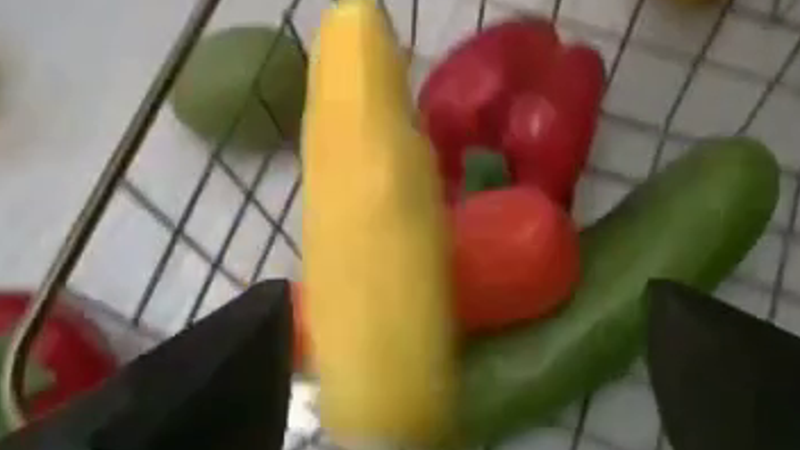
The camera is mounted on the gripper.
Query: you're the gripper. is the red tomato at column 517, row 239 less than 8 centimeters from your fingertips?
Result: no
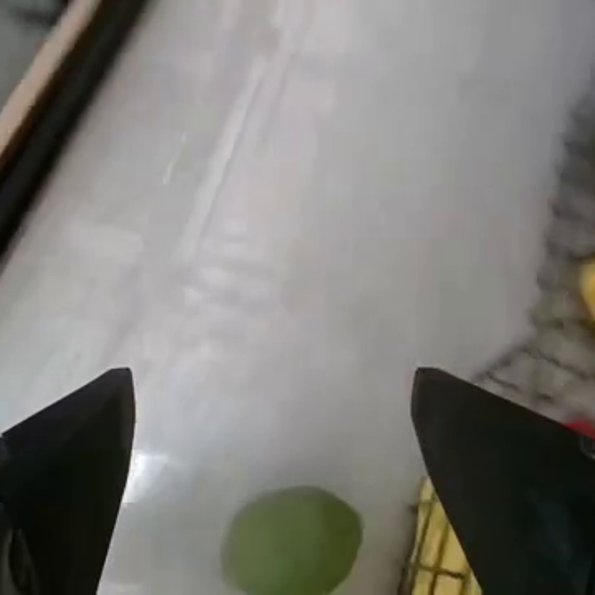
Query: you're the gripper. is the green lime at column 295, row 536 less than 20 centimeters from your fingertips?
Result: yes
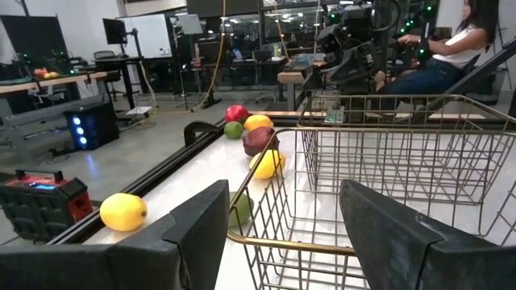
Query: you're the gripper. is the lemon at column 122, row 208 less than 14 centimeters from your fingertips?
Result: no
